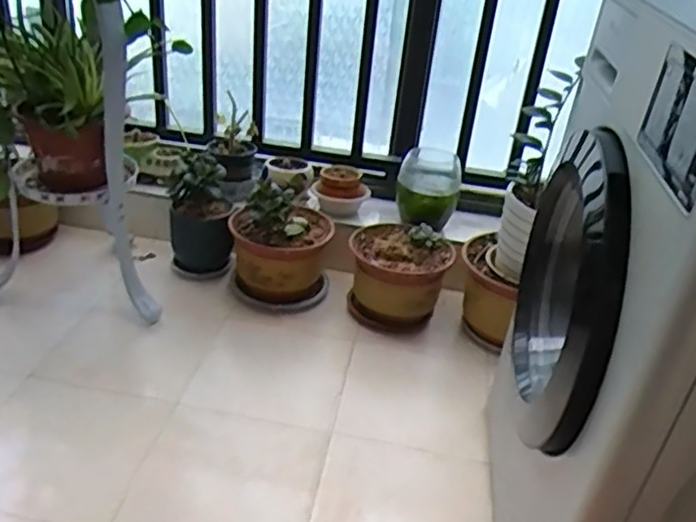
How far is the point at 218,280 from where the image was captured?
4.953ft

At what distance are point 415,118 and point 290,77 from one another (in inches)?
13.12

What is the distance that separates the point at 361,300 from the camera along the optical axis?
4.826 feet

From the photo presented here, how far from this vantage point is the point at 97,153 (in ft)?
4.085

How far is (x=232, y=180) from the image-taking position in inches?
59.01

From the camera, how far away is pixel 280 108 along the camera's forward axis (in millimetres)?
1661

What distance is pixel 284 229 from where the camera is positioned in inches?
56.14

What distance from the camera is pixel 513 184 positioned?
132.7cm

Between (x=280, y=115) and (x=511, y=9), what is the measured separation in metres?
0.611

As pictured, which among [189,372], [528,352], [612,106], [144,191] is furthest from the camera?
[144,191]

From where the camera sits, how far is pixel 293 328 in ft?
4.607

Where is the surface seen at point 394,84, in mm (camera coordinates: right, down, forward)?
(119, -451, 1668)

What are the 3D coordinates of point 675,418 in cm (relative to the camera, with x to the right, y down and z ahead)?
(28.3, 13.6, 56.9)

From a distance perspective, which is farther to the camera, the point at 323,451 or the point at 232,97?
the point at 232,97

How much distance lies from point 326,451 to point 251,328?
35.1 centimetres

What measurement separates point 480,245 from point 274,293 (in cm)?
45.8

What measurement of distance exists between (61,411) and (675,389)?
110.8 centimetres

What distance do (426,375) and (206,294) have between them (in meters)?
0.524

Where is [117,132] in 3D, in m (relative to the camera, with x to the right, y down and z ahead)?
(-0.434, -0.241, 1.223)

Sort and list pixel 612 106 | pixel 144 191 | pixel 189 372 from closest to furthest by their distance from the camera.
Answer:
pixel 612 106
pixel 189 372
pixel 144 191

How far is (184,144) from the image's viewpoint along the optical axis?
156.2 cm

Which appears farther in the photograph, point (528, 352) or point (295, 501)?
point (295, 501)
